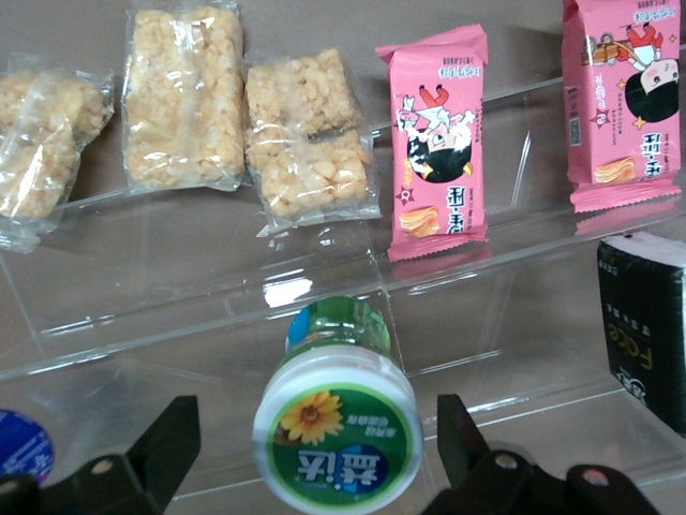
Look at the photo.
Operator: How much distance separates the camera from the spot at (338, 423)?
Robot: around 12.7 centimeters
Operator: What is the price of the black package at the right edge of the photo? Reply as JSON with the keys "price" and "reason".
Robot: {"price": null, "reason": "The photo doesn't show what the package costs, so I can't tell."}
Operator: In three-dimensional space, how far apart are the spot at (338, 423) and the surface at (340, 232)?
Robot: around 17.1 centimeters
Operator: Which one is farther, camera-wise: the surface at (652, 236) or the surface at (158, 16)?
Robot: the surface at (158, 16)
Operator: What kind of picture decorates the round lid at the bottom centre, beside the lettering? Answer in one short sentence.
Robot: The lid shows a yellow-orange flower.
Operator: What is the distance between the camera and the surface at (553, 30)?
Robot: around 26.7 centimeters
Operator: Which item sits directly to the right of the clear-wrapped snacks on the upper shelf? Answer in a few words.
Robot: A pink snack packet
